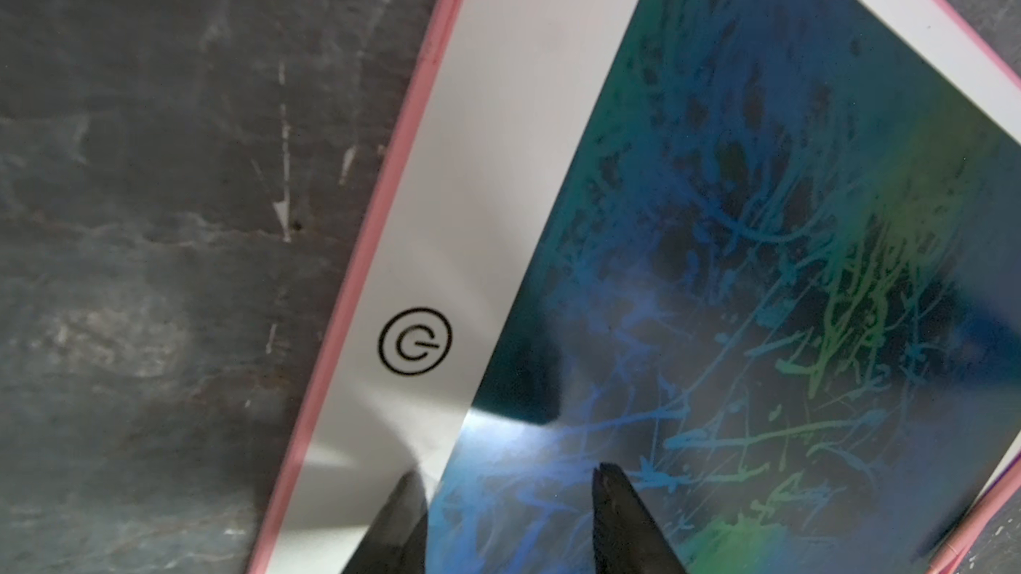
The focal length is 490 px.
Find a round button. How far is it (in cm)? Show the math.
Location: (416, 337)
Edges: (378, 341), (451, 341)
Size in the image = 451 - 378 = 73 px
Actual size: about 1.3 cm
Distance from the camera = focal length * actual size / size in the image = 490 * 1.3 / 73 = 8.7 cm
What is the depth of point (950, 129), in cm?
11.9
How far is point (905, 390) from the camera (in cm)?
15.0
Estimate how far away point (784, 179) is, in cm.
10.4
